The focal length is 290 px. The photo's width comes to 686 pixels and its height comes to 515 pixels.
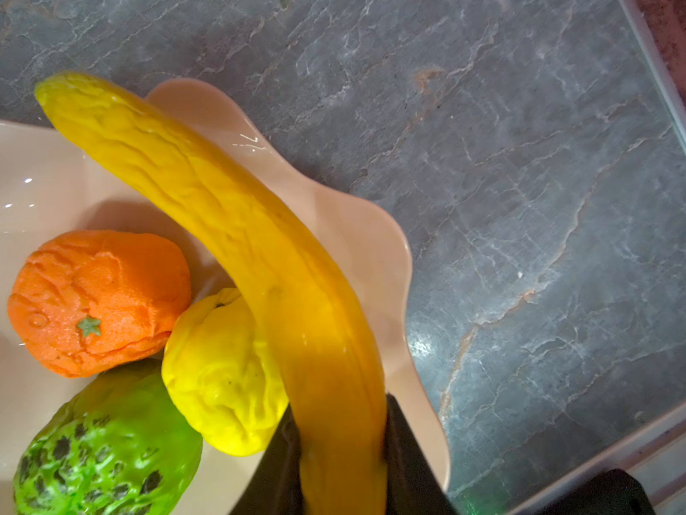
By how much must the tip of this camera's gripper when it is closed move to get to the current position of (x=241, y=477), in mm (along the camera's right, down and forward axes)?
(-53, 65, 65)

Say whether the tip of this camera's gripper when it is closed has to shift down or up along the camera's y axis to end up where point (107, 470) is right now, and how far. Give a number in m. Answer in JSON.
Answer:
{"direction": "down", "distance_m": 0.027}

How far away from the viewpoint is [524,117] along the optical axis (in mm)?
191

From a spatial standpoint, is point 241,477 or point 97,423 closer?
point 97,423

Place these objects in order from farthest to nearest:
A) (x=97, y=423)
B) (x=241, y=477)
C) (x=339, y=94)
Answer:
(x=339, y=94) → (x=241, y=477) → (x=97, y=423)

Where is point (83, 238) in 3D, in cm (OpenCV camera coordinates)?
(-10.7, -0.7, 11.7)

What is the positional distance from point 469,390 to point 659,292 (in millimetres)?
144

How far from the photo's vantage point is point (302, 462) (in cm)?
7.5

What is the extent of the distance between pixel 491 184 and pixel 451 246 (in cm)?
4.7

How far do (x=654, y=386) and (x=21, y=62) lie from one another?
1.470ft

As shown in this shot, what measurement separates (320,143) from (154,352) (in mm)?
139

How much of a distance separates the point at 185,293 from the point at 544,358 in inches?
8.72

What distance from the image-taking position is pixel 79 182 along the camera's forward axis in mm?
131

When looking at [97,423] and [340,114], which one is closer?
[97,423]

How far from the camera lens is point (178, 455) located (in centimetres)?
12.3

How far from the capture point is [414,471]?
66 millimetres

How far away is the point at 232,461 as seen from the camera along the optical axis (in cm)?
16.1

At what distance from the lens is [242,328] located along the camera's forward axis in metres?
0.116

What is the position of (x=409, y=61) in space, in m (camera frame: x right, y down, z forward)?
(0.043, -0.119, 0.185)

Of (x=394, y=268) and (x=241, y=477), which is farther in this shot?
(x=241, y=477)

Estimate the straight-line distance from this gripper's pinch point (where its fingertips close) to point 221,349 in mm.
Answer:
49

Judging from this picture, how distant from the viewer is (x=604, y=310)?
7.76 inches

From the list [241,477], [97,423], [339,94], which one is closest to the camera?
[97,423]

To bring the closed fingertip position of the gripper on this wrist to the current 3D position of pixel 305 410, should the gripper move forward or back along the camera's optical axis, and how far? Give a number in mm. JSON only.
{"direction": "back", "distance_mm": 21}

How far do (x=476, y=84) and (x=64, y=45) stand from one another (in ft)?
0.847

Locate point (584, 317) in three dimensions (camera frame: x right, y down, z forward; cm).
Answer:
(16.0, 3.7, 19.6)

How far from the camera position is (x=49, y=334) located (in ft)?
0.376
